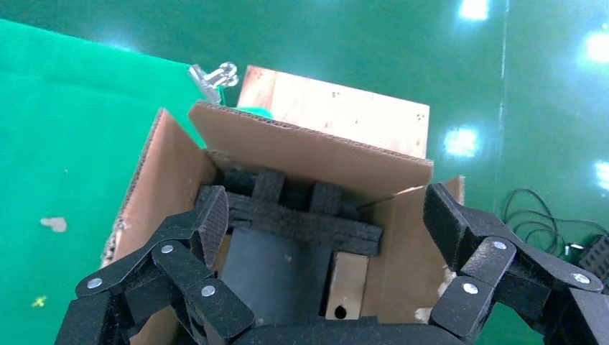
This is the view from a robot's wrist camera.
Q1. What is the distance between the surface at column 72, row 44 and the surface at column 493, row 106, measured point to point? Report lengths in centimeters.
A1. ~70.2cm

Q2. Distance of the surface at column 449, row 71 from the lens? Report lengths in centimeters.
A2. ~54.8cm

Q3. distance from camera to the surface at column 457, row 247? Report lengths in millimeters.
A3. ~117mm

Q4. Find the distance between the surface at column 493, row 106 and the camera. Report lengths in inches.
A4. ~21.6in

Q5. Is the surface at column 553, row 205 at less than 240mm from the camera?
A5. No

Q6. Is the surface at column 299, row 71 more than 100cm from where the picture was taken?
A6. No

